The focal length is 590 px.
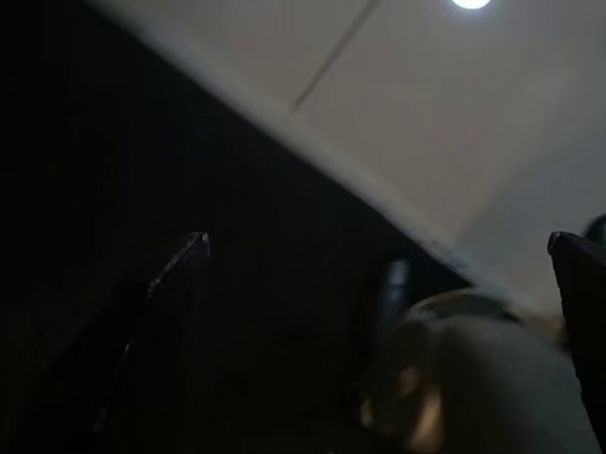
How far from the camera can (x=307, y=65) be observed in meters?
0.630

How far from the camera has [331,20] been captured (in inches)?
24.60

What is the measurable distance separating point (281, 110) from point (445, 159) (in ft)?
0.631

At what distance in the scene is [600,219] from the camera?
0.656 meters

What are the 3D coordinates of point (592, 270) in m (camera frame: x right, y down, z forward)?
(0.047, 0.007, 0.092)

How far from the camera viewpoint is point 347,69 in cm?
63.4

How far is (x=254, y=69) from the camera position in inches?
24.55

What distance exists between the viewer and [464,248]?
65.5cm

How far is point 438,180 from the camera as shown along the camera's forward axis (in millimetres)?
651

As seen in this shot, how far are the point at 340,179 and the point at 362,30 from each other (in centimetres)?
16.6

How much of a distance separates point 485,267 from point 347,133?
0.220m

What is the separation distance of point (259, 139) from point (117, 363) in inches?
22.19

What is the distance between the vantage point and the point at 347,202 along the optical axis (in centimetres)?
63.3

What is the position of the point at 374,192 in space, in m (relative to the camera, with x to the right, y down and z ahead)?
(0.080, -0.039, 0.640)

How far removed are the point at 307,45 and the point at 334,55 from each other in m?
0.032

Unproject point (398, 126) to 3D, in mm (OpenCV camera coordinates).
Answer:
(106, -112, 640)

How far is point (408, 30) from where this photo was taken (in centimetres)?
62.9

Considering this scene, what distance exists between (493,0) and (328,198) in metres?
0.289
